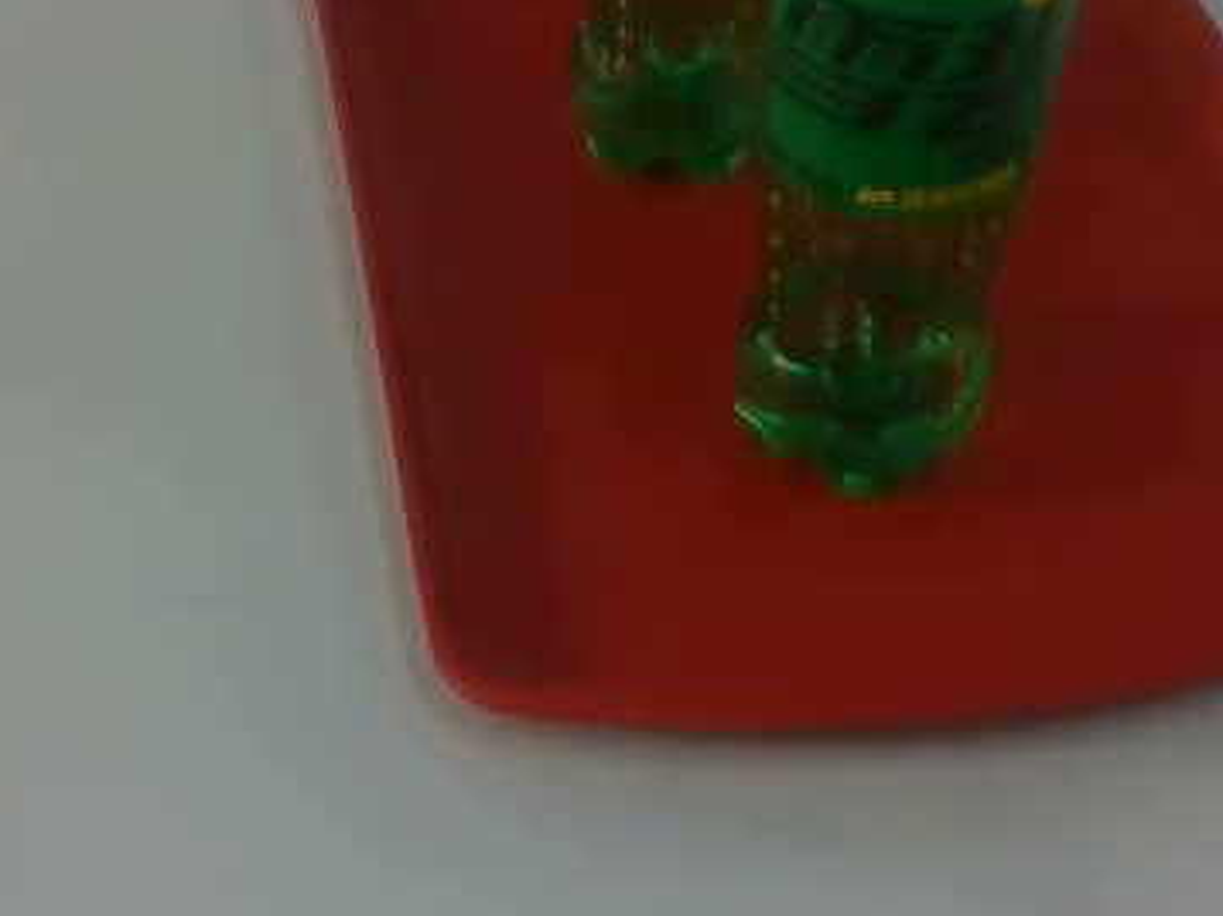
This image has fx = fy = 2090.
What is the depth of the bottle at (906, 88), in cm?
41.9
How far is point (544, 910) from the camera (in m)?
0.444
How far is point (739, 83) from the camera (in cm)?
57.0
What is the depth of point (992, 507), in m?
0.511
